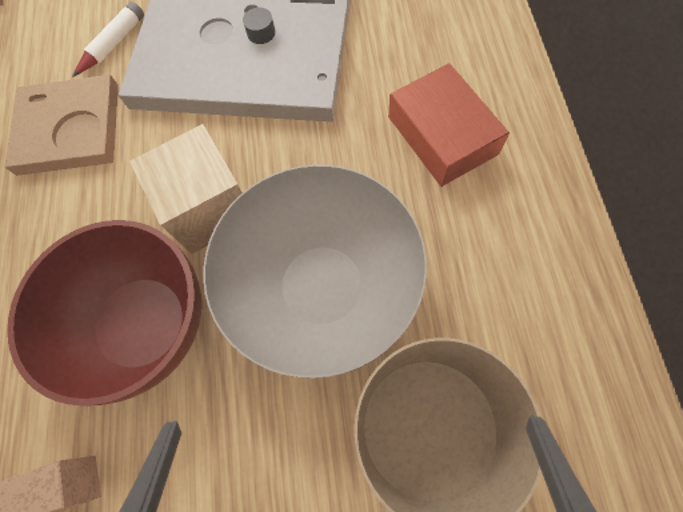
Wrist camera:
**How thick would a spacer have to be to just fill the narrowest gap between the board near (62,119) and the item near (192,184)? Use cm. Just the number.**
5.7

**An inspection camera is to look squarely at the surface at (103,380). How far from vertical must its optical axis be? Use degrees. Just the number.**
53

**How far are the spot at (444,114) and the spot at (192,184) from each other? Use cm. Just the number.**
18.5

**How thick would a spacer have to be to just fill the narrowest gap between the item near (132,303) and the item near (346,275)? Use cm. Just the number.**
0.6

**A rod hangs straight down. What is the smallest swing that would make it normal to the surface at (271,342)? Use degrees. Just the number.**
43

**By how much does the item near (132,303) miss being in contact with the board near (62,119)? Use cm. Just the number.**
8.5

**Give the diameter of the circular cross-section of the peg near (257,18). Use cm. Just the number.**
2.4

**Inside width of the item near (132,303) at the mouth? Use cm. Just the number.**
10.7

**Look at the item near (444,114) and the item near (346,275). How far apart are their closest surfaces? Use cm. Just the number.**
5.1

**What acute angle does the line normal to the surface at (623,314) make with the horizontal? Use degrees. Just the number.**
90

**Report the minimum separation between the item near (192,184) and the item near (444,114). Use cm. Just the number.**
13.2

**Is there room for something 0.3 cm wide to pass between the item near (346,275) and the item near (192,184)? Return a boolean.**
true

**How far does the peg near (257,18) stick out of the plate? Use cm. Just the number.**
1.5

